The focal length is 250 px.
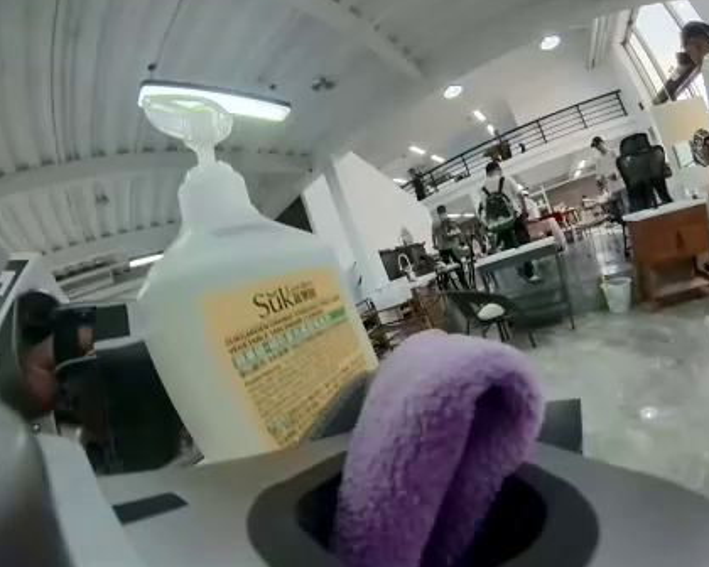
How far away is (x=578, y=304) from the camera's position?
1741 millimetres

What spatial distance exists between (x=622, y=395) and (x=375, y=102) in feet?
11.449

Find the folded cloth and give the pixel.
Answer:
(429, 451)

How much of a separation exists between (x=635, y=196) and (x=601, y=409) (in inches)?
77.45

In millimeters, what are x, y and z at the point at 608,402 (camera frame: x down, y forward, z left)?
(592, 775, -1217)

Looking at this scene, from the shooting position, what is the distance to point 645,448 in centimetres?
45.1

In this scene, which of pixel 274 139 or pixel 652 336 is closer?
pixel 652 336

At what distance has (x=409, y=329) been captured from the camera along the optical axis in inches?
110.96

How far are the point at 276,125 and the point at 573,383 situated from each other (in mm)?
3613

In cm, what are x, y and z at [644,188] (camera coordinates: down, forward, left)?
(-92.5, 124.3, -238.4)

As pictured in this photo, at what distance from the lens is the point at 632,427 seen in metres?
0.570

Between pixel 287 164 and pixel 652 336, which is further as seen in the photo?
pixel 287 164

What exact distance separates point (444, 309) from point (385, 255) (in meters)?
1.126

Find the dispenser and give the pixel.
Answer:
(245, 336)

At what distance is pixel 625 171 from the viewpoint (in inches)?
51.75

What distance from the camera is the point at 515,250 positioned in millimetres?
1889

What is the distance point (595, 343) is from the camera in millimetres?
1249

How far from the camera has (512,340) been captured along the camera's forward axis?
1.966 meters
